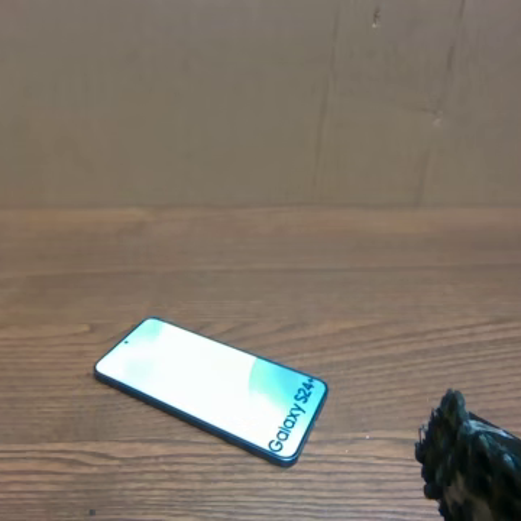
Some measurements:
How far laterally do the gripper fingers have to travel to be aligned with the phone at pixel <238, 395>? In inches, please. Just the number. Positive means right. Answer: 0.7
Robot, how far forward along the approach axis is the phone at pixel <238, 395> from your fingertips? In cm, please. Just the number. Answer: 17.7
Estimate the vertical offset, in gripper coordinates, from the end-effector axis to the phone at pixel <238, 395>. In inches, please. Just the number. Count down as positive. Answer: 6.0
